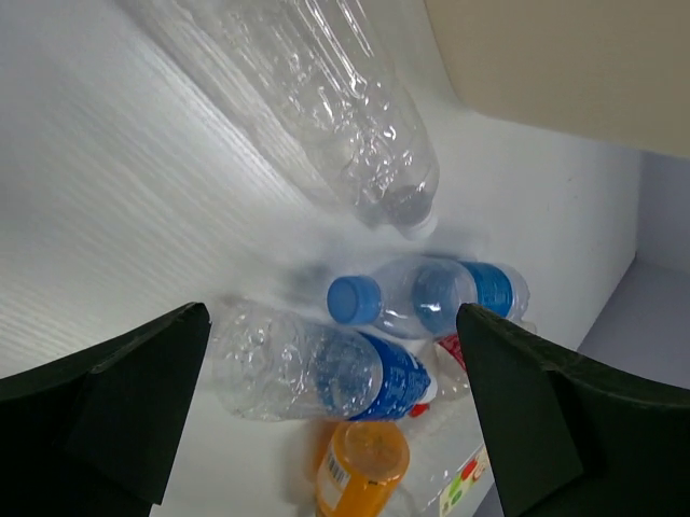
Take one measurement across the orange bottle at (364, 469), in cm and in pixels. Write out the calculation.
Physical span ≈ 7.1 cm
Edge pixels: (319, 469), (405, 469)
Apparent span = 405 - 319 = 86 px
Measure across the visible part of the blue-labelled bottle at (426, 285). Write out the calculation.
Physical span ≈ 6.4 cm
Edge pixels: (424, 257), (431, 336)
Apparent span = sqrt((431 - 424)^2 + (336 - 257)^2) = 79 px
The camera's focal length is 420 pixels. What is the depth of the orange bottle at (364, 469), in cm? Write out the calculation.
Distance = focal length * physical span / apparent span = 420 * 7.1 / 86 = 34.7 cm
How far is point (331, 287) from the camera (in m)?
0.28
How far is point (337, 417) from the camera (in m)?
0.28
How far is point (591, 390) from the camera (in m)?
0.07
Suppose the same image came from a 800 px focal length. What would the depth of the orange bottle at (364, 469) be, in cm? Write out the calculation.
Distance = focal length * physical span / apparent span = 800 * 7.1 / 86 = 66.0 cm
